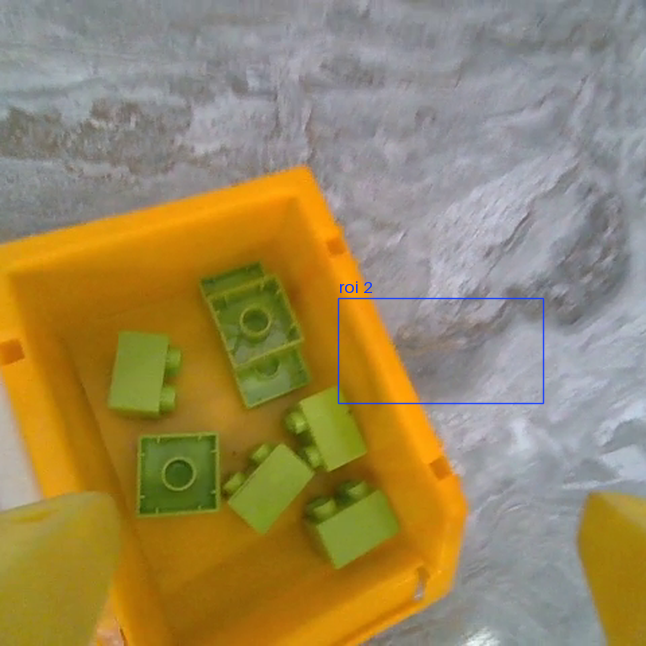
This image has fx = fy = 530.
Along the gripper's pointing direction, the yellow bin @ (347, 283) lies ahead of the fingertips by 0.113 m.
